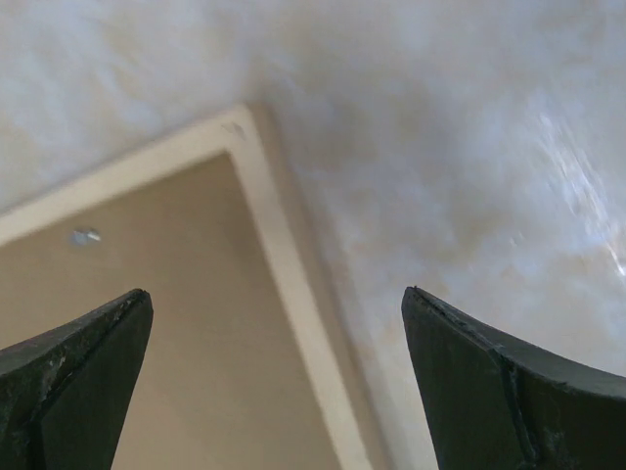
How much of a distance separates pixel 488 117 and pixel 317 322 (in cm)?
11.3

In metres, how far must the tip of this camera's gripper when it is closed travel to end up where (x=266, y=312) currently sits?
0.06

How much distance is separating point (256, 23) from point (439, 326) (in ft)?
0.47

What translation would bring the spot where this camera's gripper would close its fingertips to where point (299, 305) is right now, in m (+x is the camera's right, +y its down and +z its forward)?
(0.006, 0.012, 0.053)

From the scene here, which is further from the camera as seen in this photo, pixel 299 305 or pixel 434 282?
pixel 299 305

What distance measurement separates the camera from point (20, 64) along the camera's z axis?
0.735 feet

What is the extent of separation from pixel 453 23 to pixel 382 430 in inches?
7.02

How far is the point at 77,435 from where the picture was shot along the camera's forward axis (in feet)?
0.30

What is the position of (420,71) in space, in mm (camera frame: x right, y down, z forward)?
(41, -63, 166)

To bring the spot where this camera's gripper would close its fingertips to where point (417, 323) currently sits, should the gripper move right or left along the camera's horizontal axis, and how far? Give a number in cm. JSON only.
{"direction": "right", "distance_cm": 4.6}

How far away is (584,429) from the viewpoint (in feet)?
0.20

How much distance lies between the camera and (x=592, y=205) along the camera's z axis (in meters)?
0.16

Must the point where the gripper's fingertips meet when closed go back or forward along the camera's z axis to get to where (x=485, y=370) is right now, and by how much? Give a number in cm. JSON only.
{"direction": "back", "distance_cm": 5.7}

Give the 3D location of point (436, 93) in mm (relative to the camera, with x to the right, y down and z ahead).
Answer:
(47, -54, 166)

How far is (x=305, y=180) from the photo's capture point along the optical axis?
18.9cm

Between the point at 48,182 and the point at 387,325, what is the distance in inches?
8.05

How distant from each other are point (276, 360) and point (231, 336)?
2.7cm

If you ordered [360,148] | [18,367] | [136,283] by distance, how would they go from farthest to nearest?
[136,283] → [360,148] → [18,367]

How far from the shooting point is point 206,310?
0.22 meters

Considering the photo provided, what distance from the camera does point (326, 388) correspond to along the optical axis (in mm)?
206

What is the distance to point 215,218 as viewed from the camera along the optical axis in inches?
8.08

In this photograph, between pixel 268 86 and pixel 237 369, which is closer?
pixel 268 86

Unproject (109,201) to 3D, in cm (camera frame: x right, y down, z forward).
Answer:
(-10.9, -1.8, 22.0)

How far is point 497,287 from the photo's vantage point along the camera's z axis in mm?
174

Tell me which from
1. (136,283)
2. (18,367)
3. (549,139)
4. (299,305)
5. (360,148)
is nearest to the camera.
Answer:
(18,367)

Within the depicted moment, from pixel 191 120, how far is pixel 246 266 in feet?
0.25
